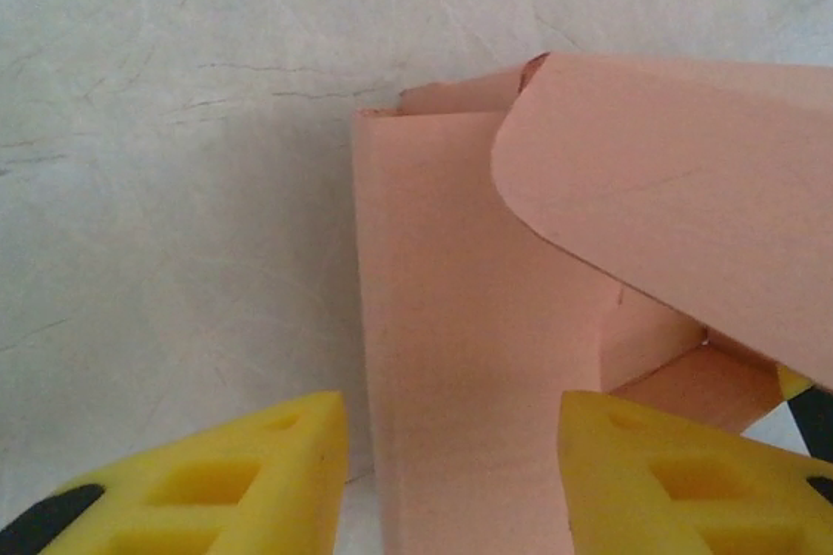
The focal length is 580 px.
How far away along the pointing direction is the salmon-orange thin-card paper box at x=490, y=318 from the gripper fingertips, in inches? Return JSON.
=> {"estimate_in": 0.7}
